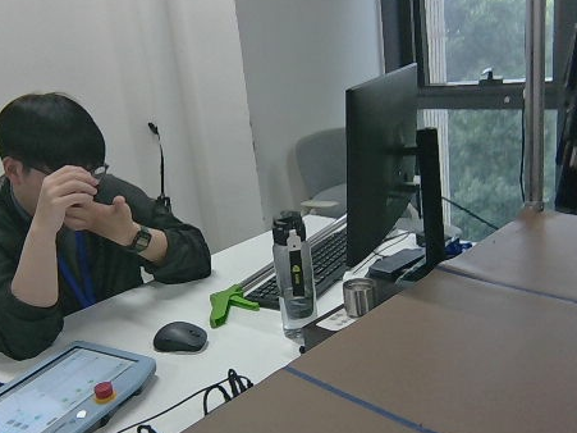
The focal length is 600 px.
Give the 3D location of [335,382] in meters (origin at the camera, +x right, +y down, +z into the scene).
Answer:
(0.062, 0.218, 0.776)

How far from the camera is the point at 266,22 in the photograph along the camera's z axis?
7.991 feet

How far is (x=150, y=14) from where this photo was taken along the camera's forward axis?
2481mm

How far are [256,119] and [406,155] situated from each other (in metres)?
1.246

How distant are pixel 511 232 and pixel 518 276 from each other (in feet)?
0.756

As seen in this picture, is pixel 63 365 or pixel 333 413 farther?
pixel 63 365

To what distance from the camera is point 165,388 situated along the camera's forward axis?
98.8 centimetres

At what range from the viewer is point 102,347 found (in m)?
1.095

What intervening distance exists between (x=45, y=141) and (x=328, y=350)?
0.687m

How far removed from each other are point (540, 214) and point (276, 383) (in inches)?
32.19

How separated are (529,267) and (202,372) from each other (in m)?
0.606

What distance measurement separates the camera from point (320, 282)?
1.306 meters

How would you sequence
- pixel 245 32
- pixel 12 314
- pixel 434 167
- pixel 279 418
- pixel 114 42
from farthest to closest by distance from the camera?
pixel 114 42 > pixel 245 32 > pixel 434 167 > pixel 12 314 > pixel 279 418

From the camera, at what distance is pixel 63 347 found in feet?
3.630

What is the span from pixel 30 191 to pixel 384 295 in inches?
28.84

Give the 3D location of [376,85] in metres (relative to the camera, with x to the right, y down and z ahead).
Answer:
(0.160, -0.237, 1.090)

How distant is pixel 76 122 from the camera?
1183 millimetres

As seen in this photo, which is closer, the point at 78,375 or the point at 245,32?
the point at 78,375

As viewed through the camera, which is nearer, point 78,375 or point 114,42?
point 78,375

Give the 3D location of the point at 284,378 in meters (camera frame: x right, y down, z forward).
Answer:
(-0.005, 0.219, 0.795)

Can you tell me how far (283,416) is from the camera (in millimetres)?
715

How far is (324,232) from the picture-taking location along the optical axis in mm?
1633

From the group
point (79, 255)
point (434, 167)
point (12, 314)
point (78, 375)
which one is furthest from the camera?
point (79, 255)
